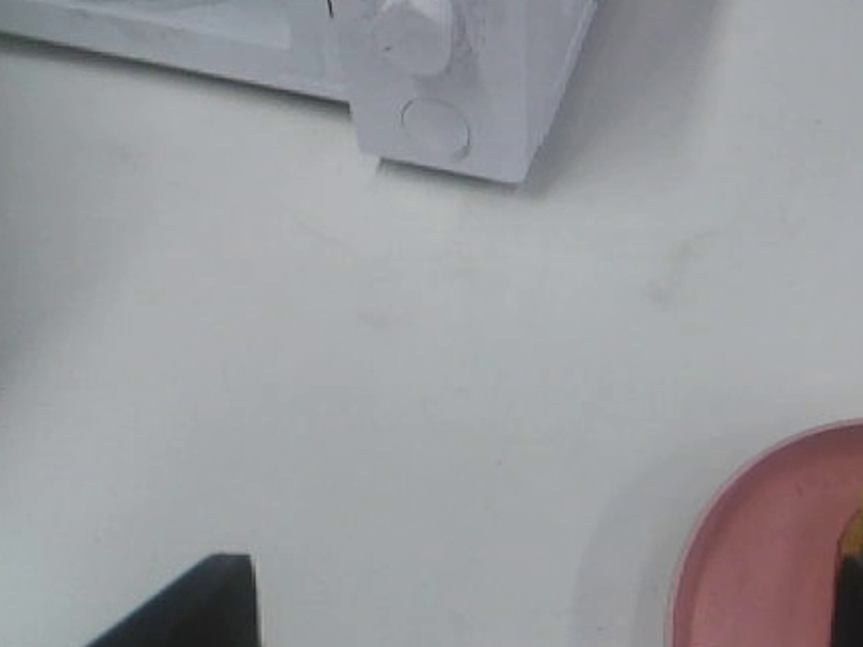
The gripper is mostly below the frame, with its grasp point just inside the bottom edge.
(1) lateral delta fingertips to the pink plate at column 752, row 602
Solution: Close to 8.5 centimetres to the right.
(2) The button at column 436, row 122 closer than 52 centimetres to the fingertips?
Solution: Yes.
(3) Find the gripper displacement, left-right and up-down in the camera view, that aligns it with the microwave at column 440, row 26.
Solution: Just 4.0 centimetres to the left and 5.4 centimetres up.
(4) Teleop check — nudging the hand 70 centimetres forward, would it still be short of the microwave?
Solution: No.
